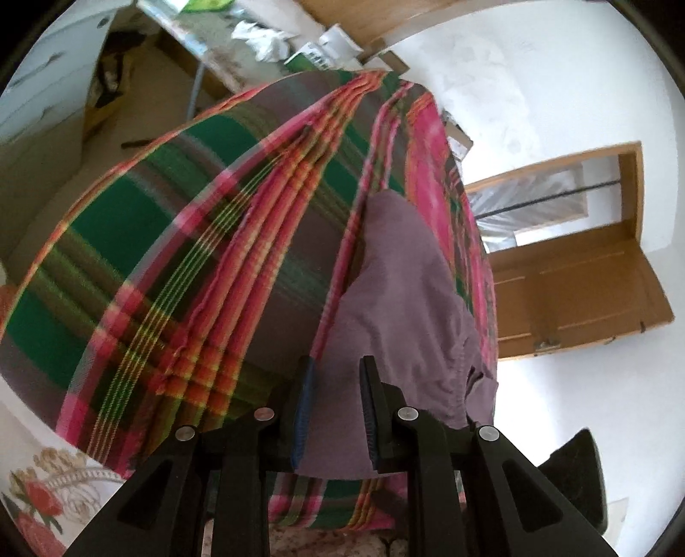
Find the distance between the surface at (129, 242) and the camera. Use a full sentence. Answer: From where the picture was taken, the surface at (129, 242) is about 7.9 cm away.
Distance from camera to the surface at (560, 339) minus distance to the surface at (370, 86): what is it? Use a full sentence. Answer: The offset in depth of the surface at (560, 339) relative to the surface at (370, 86) is 90.8 cm.
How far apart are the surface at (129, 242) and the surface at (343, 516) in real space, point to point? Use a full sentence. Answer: The segment joining the surface at (129, 242) and the surface at (343, 516) has a length of 19.7 cm.
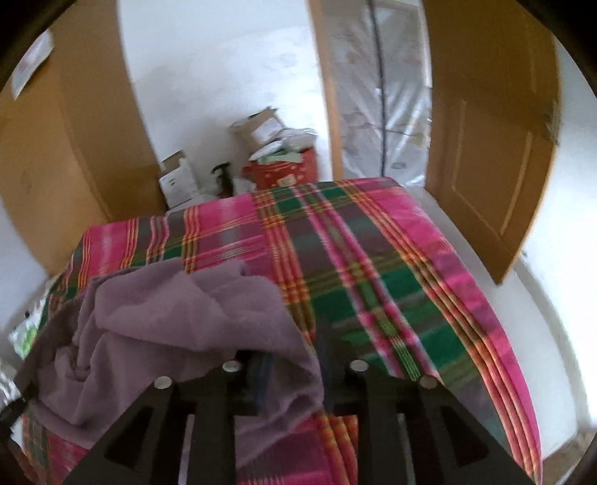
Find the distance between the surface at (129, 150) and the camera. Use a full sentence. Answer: From where the picture was taken, the surface at (129, 150) is about 77.0 cm away.
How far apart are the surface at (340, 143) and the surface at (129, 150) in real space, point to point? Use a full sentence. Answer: The segment joining the surface at (340, 143) and the surface at (129, 150) has a length of 109.5 cm.
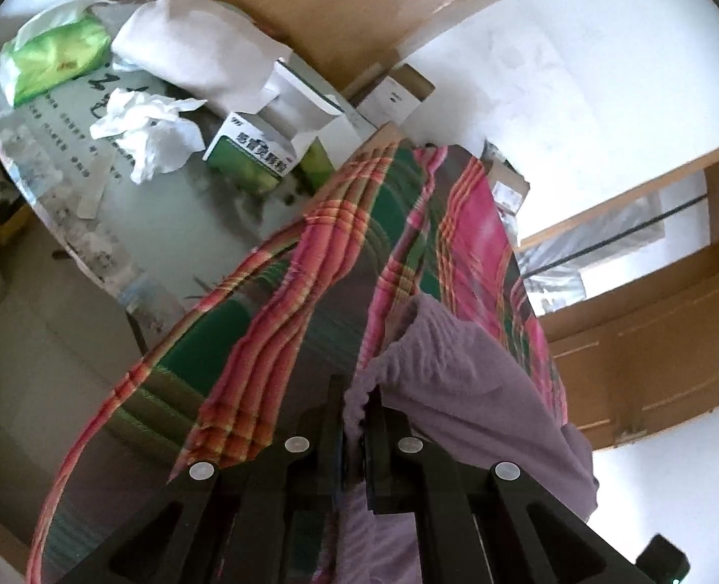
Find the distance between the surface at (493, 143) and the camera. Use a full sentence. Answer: From where the picture was taken, the surface at (493, 143) is about 107.3 cm away.
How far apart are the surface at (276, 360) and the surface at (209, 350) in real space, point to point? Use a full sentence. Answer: The segment joining the surface at (276, 360) and the surface at (209, 350) has a length of 3.1 cm.
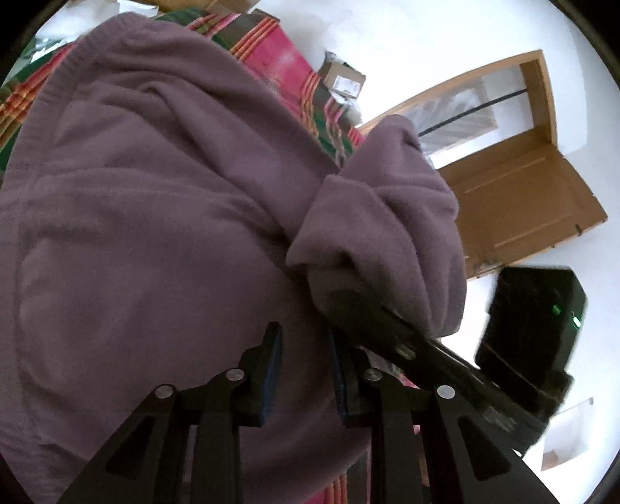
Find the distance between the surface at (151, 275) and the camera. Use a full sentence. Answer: From where the picture was taken, the surface at (151, 275) is about 9.2 cm away.
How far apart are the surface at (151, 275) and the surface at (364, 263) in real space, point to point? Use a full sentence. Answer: The segment joining the surface at (151, 275) and the surface at (364, 263) has a length of 9.7 cm.
